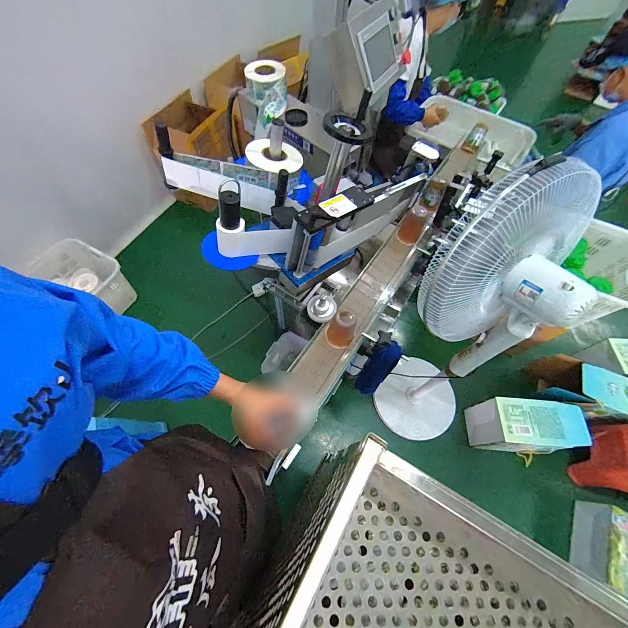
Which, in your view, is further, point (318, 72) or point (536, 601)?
point (318, 72)

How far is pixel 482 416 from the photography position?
4.577ft

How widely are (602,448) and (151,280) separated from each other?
289.9cm

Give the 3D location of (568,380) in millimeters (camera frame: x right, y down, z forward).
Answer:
(1331, 347, 1503)

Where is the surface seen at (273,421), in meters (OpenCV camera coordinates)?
(-0.080, 0.212, 0.568)

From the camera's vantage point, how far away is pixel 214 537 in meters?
0.37

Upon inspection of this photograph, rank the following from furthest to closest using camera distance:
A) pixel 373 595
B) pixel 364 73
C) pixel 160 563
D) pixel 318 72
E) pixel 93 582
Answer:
pixel 318 72 > pixel 364 73 > pixel 373 595 > pixel 160 563 > pixel 93 582

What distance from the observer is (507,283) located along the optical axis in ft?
2.27

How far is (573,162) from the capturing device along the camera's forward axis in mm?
557

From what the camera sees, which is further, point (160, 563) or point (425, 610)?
point (425, 610)

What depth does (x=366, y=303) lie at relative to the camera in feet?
3.01

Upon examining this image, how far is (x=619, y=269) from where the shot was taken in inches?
49.20

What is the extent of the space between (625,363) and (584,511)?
76.3 cm

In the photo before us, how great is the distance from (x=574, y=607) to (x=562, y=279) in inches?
21.94

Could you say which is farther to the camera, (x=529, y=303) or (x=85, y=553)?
(x=529, y=303)

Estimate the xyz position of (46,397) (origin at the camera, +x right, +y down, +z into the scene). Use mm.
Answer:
(-171, 53, 183)

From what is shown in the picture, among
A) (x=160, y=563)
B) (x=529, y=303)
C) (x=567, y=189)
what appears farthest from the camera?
(x=529, y=303)

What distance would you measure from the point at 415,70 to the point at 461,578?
1.77 metres

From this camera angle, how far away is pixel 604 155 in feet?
3.49

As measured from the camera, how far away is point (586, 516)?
50.54 inches

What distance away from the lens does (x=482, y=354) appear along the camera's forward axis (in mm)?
947

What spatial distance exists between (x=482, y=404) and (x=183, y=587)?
1473 millimetres

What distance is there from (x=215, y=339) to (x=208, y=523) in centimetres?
143.7
